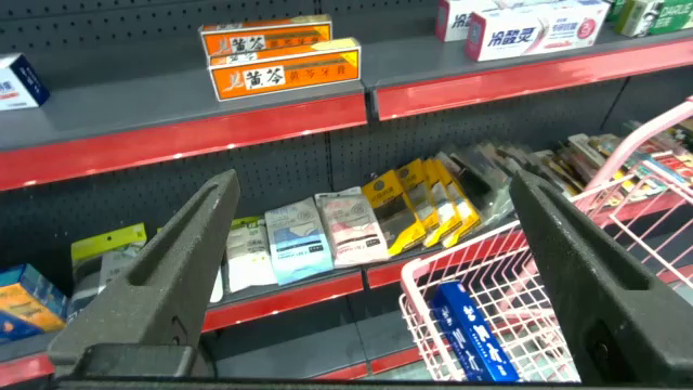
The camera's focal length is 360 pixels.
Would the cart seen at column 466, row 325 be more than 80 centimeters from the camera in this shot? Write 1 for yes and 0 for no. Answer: 0
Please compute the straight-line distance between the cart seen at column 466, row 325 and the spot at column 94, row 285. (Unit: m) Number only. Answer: 0.706
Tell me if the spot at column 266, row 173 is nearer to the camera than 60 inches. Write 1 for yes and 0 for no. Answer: 1
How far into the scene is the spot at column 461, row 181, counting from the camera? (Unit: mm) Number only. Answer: 898
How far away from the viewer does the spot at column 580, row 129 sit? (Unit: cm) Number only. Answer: 111.0
